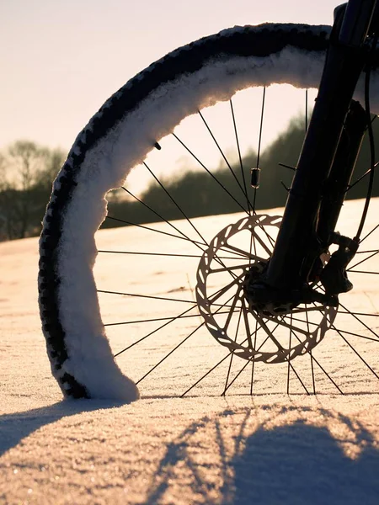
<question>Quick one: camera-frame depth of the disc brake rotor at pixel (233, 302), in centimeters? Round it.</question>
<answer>I'd estimate 106 centimeters.</answer>
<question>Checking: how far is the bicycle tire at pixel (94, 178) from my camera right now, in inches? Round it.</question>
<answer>It's about 42 inches away.</answer>
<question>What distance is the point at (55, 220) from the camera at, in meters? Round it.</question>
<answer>Estimated at 1.06 meters.</answer>
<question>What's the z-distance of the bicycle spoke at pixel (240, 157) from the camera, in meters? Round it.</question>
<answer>About 1.14 meters.</answer>
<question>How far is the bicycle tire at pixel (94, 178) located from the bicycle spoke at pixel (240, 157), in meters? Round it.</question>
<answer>Just about 0.20 meters.</answer>
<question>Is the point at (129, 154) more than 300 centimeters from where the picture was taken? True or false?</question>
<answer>False.</answer>
